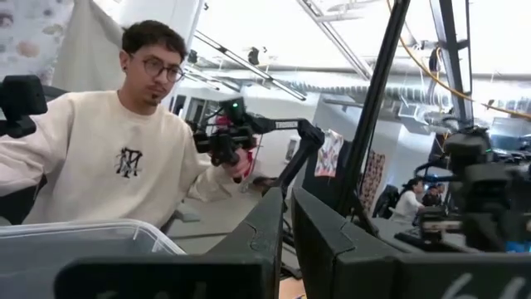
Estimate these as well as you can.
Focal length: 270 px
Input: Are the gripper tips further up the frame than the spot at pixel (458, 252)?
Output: Yes.
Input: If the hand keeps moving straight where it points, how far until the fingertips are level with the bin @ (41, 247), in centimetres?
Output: Close to 11.5cm.
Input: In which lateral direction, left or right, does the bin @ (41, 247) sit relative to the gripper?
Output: Left, that's it.
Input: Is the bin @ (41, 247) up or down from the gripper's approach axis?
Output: The gripper should go down.
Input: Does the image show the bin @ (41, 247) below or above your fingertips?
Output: In the image, the bin @ (41, 247) is below the fingertips.
